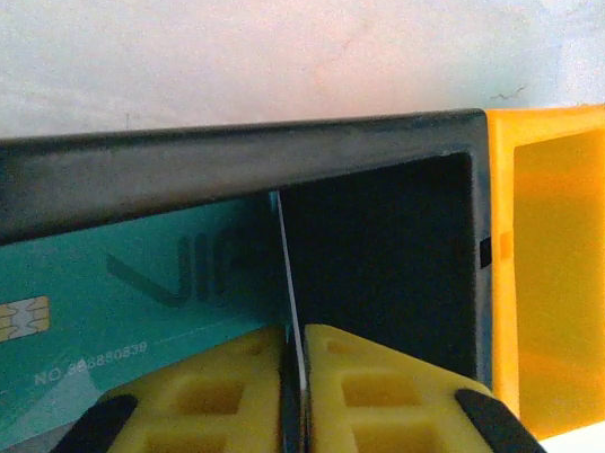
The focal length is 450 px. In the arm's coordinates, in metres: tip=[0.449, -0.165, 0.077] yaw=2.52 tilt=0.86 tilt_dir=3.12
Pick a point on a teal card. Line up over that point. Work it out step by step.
Teal card: pixel (95, 294)
Going straight down, the gripper lands at: (186, 304)
Offset right in the picture ≈ -0.025 m
Offset up in the picture ≈ 0.008 m
Picture right, in the arm's axes = (cos(yaw), sin(yaw)) = (cos(2.52), sin(2.52)) = (-0.813, 0.582)
Picture up, in the arm's axes = (-sin(yaw), cos(yaw)) = (-0.582, -0.813)
Move = offset right × picture right + offset up × picture up = -0.025 × (-0.813, 0.582) + 0.008 × (-0.582, -0.813) = (0.016, -0.021) m
Goal = tip + move = (0.449, -0.165) + (0.016, -0.021) = (0.465, -0.186) m
Length of the move = √(0.016² + (-0.021)²) = 0.026 m
Lined up before the move (within 0.02 m)? 0.026 ≥ 0.02, so no
